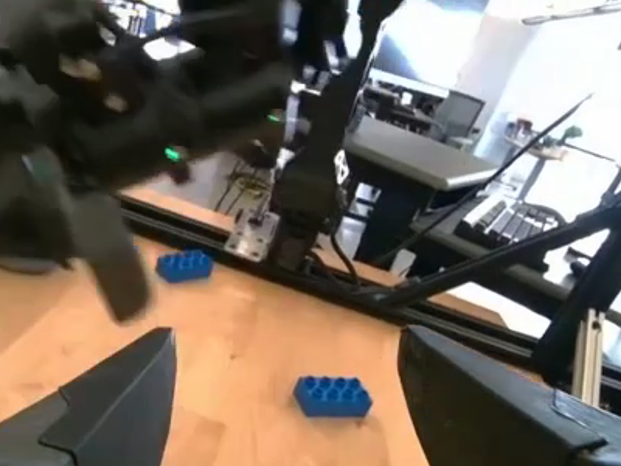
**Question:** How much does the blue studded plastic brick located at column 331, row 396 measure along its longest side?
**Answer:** roughly 69 millimetres

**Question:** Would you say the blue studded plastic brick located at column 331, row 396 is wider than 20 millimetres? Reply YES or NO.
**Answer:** YES

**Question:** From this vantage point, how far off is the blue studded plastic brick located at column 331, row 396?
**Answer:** roughly 443 millimetres

